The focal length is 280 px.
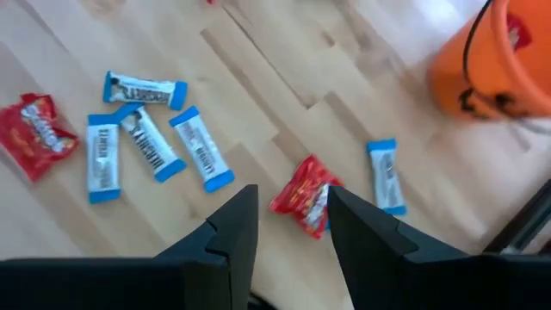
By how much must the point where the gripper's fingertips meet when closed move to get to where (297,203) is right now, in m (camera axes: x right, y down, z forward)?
(0.015, 0.037, 0.202)

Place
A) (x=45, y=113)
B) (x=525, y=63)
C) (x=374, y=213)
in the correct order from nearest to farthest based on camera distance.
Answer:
(x=374, y=213)
(x=45, y=113)
(x=525, y=63)

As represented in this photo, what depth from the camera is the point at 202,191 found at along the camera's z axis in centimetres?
31.5

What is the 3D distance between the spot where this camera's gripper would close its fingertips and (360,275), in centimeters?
3.6

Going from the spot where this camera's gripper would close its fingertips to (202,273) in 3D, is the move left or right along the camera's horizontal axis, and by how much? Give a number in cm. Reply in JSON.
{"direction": "left", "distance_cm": 2.1}

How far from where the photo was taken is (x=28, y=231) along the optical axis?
0.287 metres

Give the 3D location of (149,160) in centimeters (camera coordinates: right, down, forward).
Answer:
(-13.5, 0.8, 30.3)

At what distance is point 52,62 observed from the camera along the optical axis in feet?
1.014

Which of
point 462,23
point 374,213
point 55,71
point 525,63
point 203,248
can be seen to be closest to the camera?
point 203,248

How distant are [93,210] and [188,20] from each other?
24.2 cm

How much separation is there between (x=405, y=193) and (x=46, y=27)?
46.3 centimetres

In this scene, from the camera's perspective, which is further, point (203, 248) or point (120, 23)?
point (120, 23)

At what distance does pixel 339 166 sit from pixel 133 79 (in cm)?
25.2

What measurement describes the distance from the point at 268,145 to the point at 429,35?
0.269 m

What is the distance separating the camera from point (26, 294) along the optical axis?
0.034 metres

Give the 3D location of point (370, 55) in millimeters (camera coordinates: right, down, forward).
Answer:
(125, -126, 362)

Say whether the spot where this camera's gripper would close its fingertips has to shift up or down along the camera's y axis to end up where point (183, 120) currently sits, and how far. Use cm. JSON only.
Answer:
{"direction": "up", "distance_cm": 5.4}

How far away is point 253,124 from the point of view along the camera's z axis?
0.332 metres

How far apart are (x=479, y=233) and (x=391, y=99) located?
0.670 ft

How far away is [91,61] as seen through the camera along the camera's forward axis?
31.5cm

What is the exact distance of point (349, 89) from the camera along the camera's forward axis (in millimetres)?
353

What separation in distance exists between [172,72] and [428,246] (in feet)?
1.066

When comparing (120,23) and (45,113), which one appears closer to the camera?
(45,113)

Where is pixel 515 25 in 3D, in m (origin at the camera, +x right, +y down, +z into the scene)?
(0.279, -0.147, 0.321)

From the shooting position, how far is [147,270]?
0.113 ft

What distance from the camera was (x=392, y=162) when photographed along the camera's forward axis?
332 millimetres
